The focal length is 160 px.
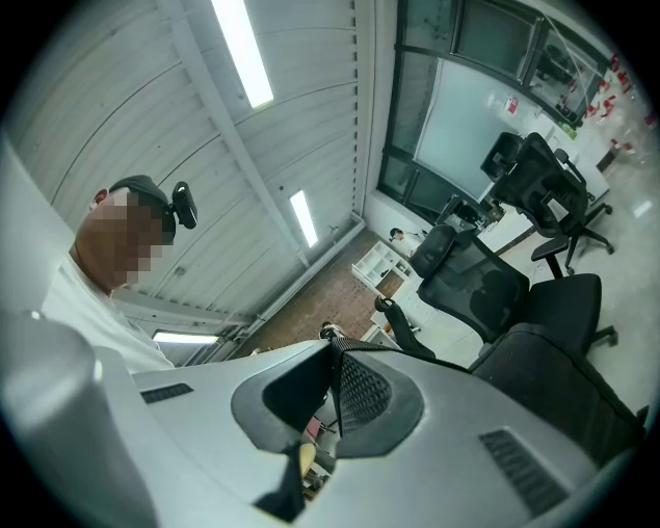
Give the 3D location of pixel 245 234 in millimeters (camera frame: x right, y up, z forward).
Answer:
(-1153, 406, 1988)

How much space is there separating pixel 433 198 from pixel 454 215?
51.0 centimetres

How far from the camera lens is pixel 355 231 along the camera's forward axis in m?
3.840

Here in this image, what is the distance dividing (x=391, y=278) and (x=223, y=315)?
11.787 feet

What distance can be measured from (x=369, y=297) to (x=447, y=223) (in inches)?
89.93

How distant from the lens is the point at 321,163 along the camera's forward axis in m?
2.116

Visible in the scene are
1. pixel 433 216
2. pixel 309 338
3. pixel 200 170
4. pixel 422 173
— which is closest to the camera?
pixel 200 170

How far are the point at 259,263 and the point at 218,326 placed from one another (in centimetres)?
161.5

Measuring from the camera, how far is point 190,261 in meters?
1.569

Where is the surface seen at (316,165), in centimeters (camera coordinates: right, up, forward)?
(-19.8, 143.6, 207.6)

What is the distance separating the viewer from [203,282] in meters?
1.896

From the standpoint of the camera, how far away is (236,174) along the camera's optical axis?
1371 millimetres

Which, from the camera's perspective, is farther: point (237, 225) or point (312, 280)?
point (312, 280)

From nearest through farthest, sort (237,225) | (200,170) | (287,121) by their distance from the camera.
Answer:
1. (200,170)
2. (287,121)
3. (237,225)

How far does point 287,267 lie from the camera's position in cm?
328.8

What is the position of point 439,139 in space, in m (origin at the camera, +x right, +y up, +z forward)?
(1.588, 1.813, 1.657)

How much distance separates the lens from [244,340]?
329.4 cm

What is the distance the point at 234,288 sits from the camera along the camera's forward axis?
2499mm

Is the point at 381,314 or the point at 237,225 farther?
the point at 381,314

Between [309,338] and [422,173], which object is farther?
[309,338]

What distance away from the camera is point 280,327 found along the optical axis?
3397 millimetres

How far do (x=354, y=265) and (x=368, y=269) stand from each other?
32.5 cm

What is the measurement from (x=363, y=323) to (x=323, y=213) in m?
2.484
